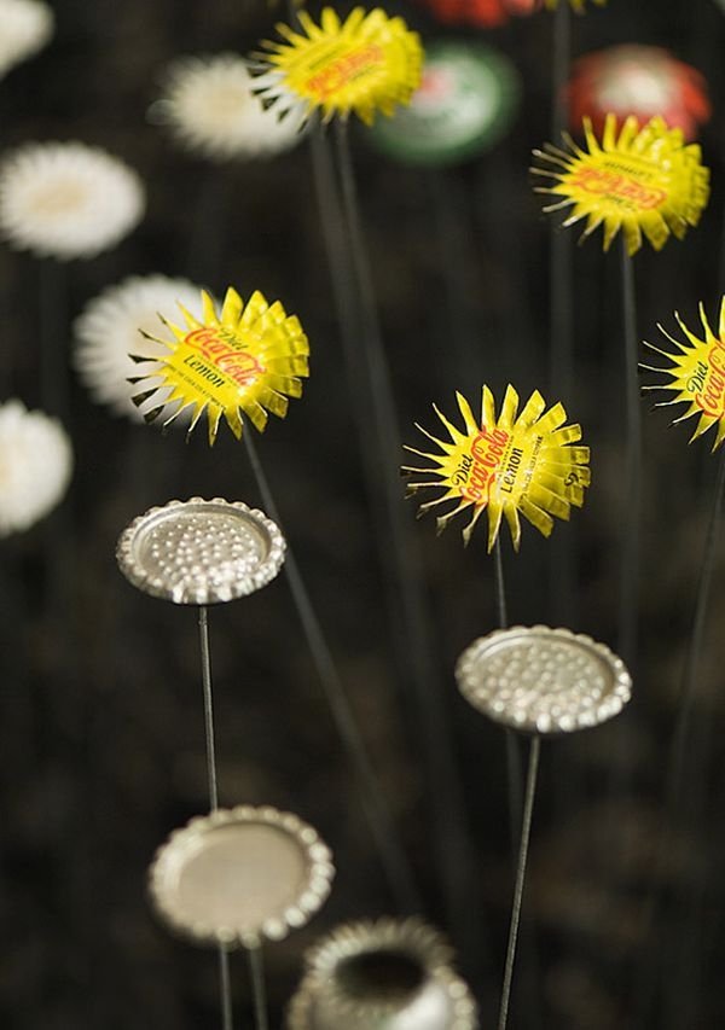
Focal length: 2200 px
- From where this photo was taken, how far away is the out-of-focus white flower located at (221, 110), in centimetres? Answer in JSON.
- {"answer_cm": 49.5}
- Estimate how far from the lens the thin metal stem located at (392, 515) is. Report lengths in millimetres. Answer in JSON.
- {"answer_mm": 487}
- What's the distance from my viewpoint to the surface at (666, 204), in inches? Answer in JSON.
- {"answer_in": 13.0}
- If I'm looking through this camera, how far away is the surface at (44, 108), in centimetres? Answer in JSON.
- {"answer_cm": 58.3}
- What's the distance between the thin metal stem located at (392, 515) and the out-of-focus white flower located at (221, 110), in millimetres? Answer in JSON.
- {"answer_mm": 99}
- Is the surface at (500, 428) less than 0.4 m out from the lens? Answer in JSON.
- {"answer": true}
